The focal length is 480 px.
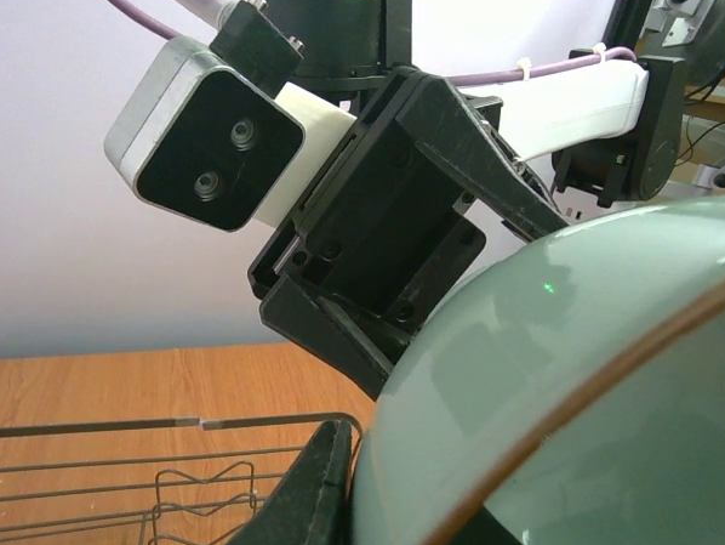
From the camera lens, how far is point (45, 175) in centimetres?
59.1

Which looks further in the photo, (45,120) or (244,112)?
(45,120)

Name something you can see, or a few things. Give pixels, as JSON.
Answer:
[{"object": "bowl", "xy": [561, 386]}]

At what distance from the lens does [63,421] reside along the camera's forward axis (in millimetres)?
535

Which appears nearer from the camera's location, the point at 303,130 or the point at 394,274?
the point at 303,130

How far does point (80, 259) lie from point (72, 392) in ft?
0.600

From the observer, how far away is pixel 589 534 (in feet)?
0.414

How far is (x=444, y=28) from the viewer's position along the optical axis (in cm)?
67.2

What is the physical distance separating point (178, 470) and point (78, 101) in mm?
446

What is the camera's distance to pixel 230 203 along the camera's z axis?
14.3cm

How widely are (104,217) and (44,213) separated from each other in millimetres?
71

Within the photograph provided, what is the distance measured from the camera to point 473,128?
136 mm

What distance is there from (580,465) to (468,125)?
100 mm

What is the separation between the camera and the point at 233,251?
2.330 feet

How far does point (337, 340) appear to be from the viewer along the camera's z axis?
14.1 cm

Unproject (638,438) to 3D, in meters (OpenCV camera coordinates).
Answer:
(0.075, 0.045, 0.128)

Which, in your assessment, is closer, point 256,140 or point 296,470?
point 296,470

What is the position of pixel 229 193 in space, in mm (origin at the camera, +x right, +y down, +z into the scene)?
(-39, -23, 141)
